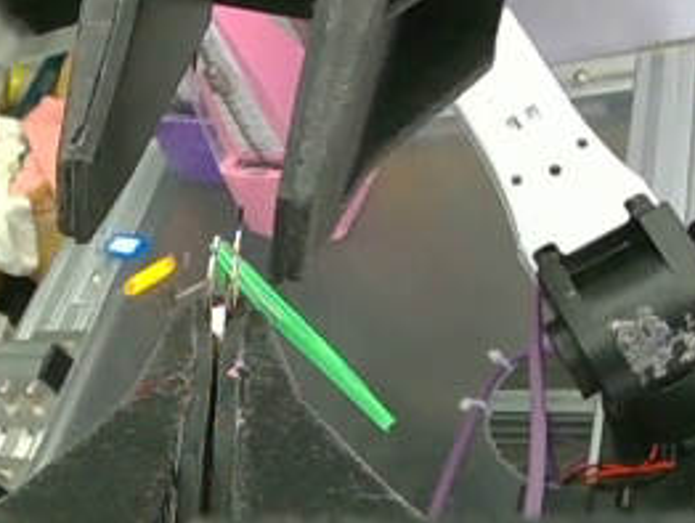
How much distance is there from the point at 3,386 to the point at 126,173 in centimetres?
72.5

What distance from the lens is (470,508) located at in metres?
0.595

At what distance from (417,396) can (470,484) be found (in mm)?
73

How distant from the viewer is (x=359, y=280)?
0.743 meters

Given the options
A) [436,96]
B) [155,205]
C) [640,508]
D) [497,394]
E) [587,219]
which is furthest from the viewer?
[155,205]

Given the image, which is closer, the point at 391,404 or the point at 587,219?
the point at 587,219

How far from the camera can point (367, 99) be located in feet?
0.468

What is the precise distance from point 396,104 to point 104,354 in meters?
0.681

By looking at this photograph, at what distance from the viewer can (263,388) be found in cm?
11.3

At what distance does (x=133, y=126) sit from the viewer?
0.467 ft

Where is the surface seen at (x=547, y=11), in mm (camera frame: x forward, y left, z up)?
(759, -145, 182)

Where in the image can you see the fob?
(303,343)

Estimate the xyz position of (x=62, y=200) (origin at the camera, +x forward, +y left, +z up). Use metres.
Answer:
(0.132, 0.037, 0.008)

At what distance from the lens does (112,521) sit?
0.255 ft

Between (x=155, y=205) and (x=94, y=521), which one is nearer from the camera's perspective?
(x=94, y=521)

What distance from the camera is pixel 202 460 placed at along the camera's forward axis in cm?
9.4

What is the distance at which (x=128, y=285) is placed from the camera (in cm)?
84.2

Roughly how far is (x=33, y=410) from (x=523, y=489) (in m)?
0.401
